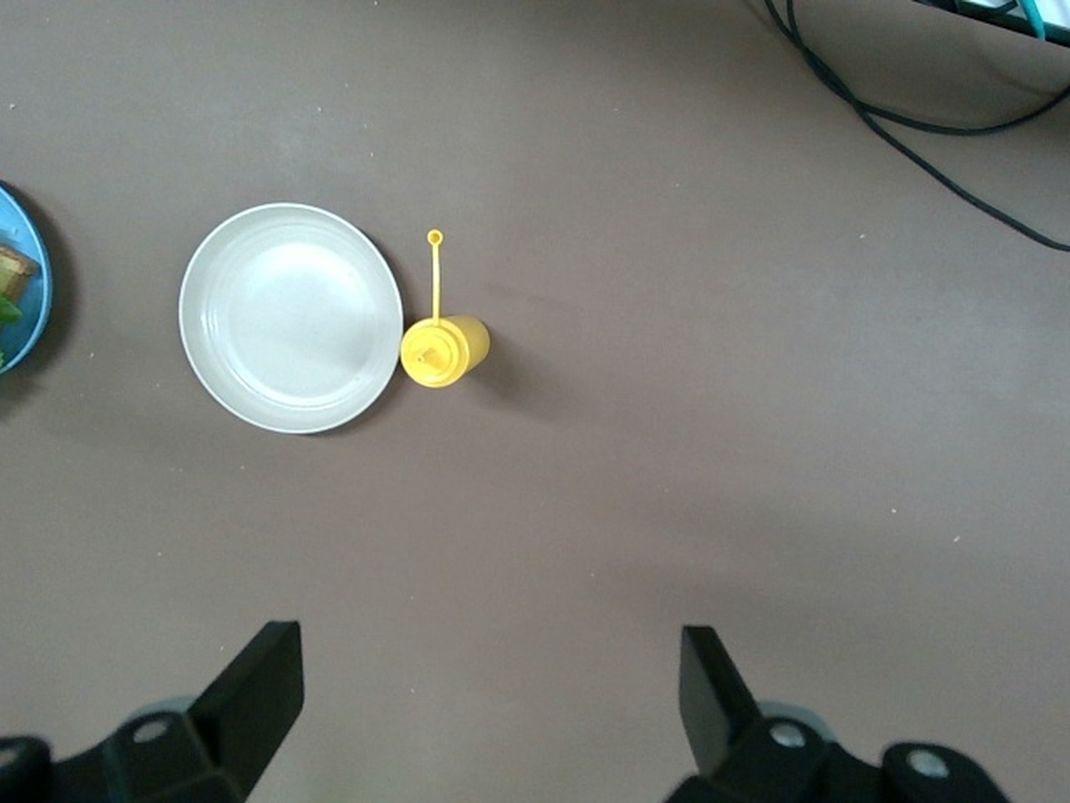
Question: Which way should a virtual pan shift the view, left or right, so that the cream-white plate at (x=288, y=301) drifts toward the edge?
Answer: right

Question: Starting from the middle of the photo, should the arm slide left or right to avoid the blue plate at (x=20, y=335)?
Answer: right

